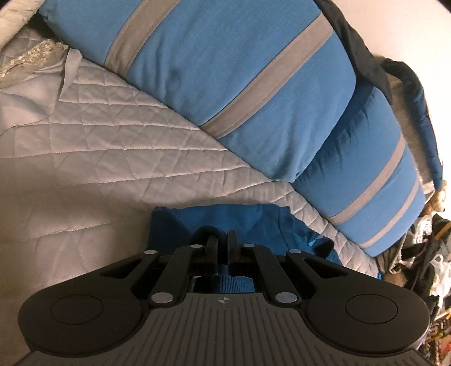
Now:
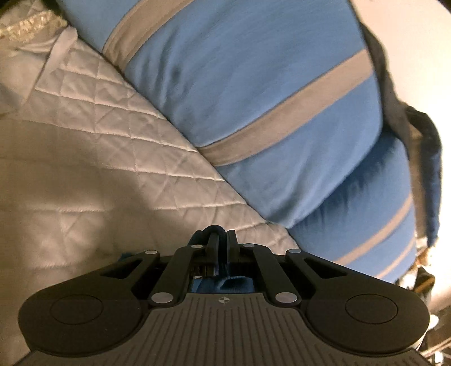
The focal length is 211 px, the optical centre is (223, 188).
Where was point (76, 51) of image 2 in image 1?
[82, 67]
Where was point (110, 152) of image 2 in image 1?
[130, 137]
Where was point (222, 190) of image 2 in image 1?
[227, 157]
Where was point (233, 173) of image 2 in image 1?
[233, 142]
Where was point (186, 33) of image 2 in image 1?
[171, 37]
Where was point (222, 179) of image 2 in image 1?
[225, 148]
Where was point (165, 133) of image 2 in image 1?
[171, 119]
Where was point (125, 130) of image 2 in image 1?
[138, 120]
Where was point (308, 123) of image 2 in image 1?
[285, 87]
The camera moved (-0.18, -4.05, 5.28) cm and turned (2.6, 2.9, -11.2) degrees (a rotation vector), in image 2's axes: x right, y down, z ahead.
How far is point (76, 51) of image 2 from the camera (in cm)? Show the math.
Match in image 1: (82, 67)
Lens distortion: too large to triangulate
Depth by eye ~ 17.4 cm
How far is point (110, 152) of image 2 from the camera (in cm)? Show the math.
Match in image 1: (130, 137)
Lens distortion: too large to triangulate
Depth by eye ~ 19.1 cm
